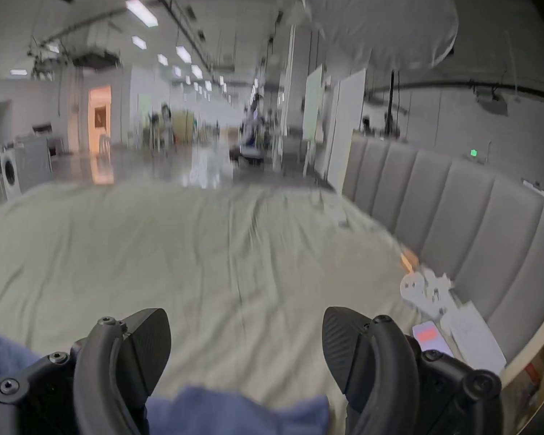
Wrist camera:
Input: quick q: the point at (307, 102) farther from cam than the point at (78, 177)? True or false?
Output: True.
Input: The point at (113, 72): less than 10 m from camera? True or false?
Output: True.
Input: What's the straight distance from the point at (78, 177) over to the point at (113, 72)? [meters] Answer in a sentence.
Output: The vector from the point at (78, 177) to the point at (113, 72) has a length of 4.84 m.
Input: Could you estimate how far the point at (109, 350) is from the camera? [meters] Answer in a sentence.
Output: From the viewpoint of this photo, the point at (109, 350) is 0.04 m away.
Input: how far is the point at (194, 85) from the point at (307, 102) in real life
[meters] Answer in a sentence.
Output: Measured point to point, the point at (307, 102) and the point at (194, 85) are 4.53 m apart.
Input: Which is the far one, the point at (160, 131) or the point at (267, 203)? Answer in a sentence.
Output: Seen from the camera, of the point at (160, 131) and the point at (267, 203) the further one is the point at (160, 131).
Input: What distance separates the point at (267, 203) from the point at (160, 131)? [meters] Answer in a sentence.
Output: From the point at (267, 203) to the point at (160, 131) it is 6.13 m.
